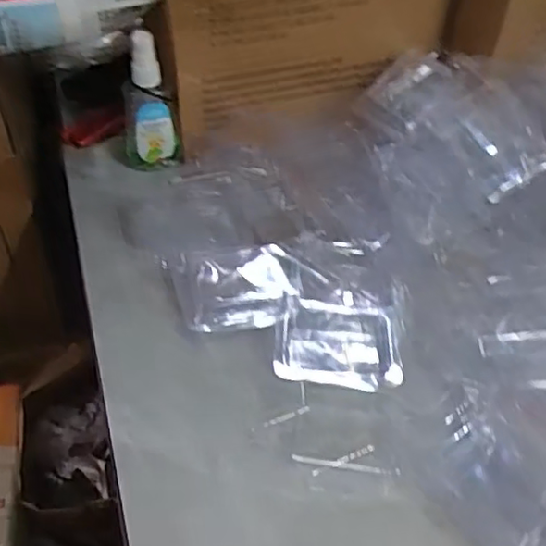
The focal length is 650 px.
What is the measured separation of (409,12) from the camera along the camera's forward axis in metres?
0.635

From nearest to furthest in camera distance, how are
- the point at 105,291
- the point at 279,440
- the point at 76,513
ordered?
the point at 279,440
the point at 105,291
the point at 76,513

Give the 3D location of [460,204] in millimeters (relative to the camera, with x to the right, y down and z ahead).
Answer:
(159, -58, 549)

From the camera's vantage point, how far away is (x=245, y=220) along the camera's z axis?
62.4 centimetres

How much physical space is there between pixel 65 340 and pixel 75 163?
0.987ft

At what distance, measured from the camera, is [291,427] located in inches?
17.95

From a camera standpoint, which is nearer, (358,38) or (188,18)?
(188,18)

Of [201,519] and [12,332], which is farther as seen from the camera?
[12,332]

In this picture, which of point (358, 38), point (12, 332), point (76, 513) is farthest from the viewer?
point (12, 332)

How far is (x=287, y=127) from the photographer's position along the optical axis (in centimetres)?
65.3

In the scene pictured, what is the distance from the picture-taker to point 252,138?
654mm

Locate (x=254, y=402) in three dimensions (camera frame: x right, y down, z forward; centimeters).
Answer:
(-1.4, 9.4, 47.0)

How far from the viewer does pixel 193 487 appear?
423mm

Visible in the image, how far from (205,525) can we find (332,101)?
1.407ft

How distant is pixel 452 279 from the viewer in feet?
1.772

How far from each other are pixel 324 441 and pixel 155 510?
12.3 centimetres

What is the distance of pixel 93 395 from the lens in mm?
827

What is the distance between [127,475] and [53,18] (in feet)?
1.167

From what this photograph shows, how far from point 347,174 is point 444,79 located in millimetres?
126

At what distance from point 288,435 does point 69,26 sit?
1.249 feet

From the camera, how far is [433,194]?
22.45 inches

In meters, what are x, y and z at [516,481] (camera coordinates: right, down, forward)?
(0.162, 0.138, 0.425)

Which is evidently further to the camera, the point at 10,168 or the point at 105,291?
the point at 10,168
